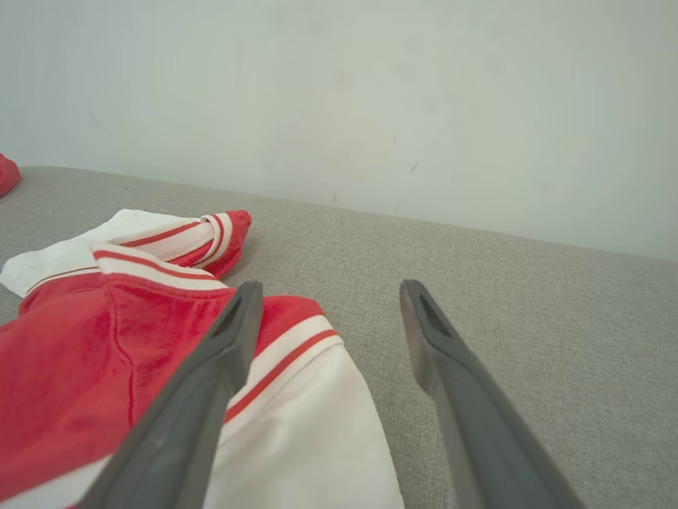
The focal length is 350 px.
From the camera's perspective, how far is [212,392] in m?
0.07

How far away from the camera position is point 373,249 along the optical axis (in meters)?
0.31

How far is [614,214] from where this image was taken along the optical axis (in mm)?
458

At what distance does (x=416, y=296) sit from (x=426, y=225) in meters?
0.28

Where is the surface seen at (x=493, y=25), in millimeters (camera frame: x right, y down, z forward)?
(176, -262, 384)

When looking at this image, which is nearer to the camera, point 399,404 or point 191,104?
point 399,404

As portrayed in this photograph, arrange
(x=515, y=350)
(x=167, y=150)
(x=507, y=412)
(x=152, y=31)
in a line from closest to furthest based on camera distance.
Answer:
(x=507, y=412), (x=515, y=350), (x=152, y=31), (x=167, y=150)

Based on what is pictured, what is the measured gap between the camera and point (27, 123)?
2.125 ft

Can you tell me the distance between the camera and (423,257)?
300mm

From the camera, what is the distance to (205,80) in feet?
1.67

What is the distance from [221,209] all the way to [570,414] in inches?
13.22

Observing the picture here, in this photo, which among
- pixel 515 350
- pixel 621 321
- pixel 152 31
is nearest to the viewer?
pixel 515 350

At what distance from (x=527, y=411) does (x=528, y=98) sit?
0.38 m

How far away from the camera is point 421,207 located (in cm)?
53.0

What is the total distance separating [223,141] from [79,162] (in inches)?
13.39

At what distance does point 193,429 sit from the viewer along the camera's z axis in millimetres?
64

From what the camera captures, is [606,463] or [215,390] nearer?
[215,390]

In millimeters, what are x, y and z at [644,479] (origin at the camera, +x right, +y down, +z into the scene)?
(146, 108, 157)

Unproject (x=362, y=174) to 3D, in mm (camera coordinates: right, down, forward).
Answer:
(36, -122, 526)

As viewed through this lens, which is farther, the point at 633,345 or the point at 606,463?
the point at 633,345

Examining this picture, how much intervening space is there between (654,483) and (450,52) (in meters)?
0.43

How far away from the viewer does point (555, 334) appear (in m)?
0.23

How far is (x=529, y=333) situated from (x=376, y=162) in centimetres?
34.6
